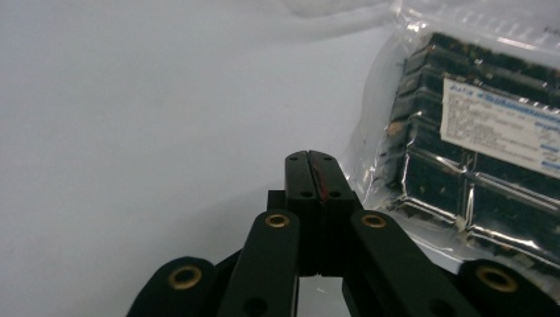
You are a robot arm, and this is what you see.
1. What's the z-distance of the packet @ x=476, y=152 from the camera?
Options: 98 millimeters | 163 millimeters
163 millimeters
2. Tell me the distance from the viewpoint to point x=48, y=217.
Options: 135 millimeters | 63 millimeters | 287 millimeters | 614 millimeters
135 millimeters
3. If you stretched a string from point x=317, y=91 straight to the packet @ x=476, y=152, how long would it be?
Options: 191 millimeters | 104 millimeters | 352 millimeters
104 millimeters
